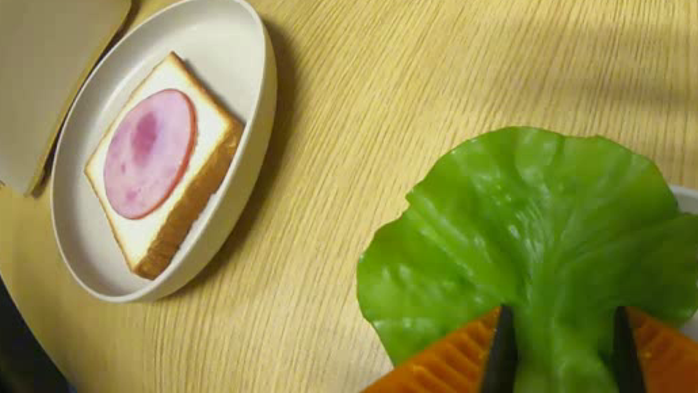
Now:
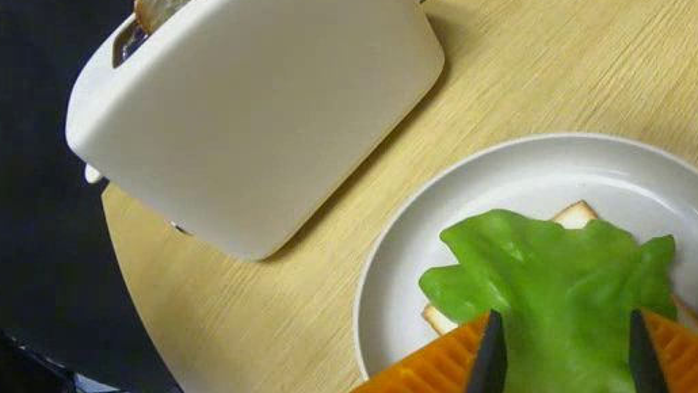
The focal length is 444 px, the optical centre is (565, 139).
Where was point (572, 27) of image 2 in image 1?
out of view
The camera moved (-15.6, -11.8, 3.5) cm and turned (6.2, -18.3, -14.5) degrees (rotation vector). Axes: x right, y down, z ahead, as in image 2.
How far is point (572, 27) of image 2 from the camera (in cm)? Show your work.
Same point in image 1: out of view, so can't triangulate
Depth by eye ≈ 33.8 cm
